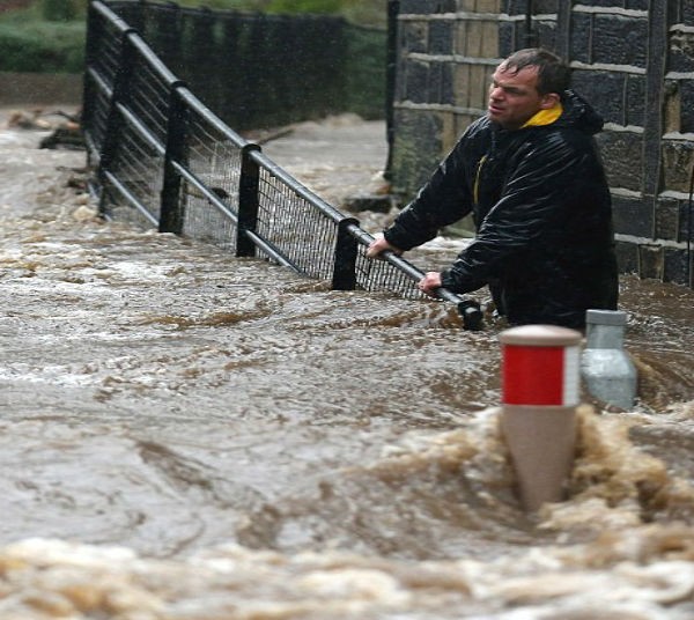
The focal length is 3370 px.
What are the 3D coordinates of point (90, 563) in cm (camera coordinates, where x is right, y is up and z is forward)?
(-70, -69, 916)

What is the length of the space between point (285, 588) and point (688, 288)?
12218 mm

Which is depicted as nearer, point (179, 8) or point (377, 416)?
point (377, 416)

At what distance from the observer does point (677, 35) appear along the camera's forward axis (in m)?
20.7

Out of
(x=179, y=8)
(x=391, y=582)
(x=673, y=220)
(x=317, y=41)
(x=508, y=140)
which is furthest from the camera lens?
(x=317, y=41)

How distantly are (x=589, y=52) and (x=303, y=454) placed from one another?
11.4 metres

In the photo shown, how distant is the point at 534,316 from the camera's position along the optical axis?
51.9 ft

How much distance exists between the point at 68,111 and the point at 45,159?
45.7 ft

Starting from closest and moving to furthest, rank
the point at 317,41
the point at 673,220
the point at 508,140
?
the point at 508,140
the point at 673,220
the point at 317,41

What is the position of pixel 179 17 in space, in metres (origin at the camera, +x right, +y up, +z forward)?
(-1.80, 3.15, 36.34)

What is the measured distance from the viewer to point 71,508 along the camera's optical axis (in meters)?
10.3

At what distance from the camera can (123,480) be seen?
1077cm

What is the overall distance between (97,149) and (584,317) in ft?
42.0

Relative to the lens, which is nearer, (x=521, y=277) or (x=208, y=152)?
(x=521, y=277)

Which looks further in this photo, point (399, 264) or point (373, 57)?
point (373, 57)

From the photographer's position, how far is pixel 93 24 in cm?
2844

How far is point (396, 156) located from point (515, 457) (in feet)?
63.5

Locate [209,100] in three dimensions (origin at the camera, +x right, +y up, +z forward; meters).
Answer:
(-1.60, 2.46, 39.50)

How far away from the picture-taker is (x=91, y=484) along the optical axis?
420 inches

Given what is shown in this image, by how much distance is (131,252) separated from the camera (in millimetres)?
23000

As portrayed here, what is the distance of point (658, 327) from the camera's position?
17.5m

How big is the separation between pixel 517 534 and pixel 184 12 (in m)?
27.5

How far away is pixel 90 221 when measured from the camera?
2652 centimetres
